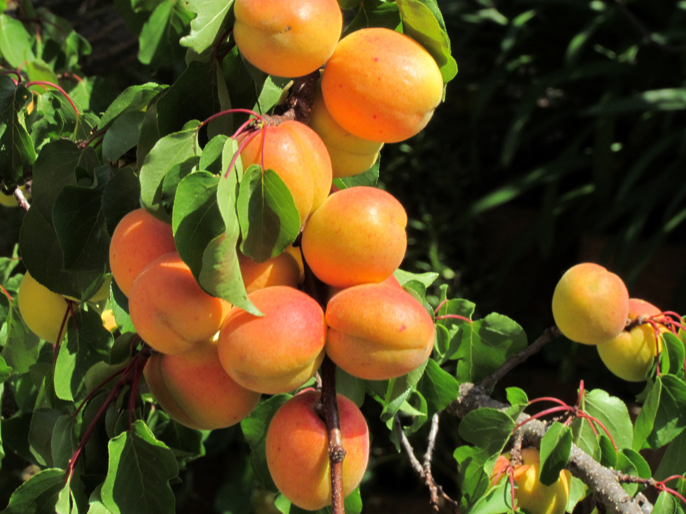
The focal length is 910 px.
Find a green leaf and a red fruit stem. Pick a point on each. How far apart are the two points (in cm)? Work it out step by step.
Green leaf: at (226, 244), depth ≈ 33.9 cm
Red fruit stem: at (229, 113), depth ≈ 40.4 cm
Gap across the image ≈ 6.0 cm
Depth gap = 40.4 - 33.9 = 6.5 cm
Total distance = √(gap across the image² + depth gap²) = √(6.0² + 6.5²) = 8.8 cm
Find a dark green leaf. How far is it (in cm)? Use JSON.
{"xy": [266, 214], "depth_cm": 36.3}
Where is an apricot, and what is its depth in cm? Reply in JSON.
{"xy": [380, 85], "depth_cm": 37.4}
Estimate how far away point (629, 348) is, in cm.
55.0
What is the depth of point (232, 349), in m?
0.351
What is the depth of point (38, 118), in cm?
52.5
